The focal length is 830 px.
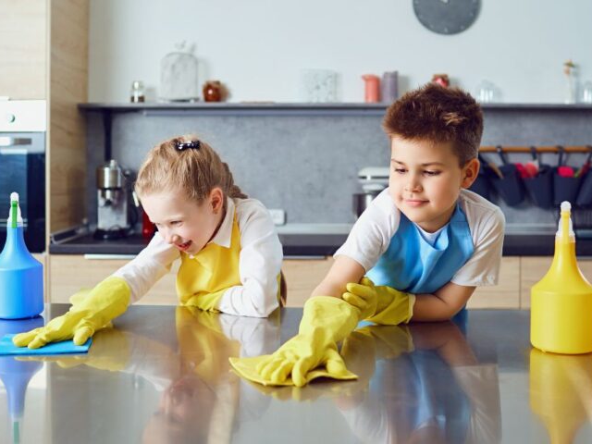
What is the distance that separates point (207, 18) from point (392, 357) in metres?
2.62

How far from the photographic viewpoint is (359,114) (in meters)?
3.52

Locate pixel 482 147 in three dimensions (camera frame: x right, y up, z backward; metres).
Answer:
(0.78, 0.31, -3.49)

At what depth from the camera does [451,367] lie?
3.65 ft

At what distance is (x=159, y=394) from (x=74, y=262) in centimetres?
215

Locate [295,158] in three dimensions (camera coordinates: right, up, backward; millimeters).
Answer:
(-2, 271, -3555)

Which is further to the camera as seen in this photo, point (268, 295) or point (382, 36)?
point (382, 36)

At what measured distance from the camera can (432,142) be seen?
1379mm

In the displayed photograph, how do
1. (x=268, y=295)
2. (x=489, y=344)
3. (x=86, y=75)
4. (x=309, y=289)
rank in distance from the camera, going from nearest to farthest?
(x=489, y=344) < (x=268, y=295) < (x=309, y=289) < (x=86, y=75)

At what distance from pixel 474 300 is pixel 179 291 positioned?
1.55 metres

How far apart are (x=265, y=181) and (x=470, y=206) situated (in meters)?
2.09

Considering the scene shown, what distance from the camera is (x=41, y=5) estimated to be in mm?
3049

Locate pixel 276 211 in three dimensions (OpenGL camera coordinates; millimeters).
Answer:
(-85, 45, -3539)

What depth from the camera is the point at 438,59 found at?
346cm

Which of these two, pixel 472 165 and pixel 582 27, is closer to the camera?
pixel 472 165

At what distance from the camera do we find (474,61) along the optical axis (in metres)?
3.46

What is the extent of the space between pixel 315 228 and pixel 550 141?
105 cm

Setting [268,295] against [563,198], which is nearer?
[268,295]

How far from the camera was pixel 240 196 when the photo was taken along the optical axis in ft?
5.89

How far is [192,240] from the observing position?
1.62m

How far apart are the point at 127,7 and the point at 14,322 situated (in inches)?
92.9

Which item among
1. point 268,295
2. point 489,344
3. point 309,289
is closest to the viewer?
point 489,344

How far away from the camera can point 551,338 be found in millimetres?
1191
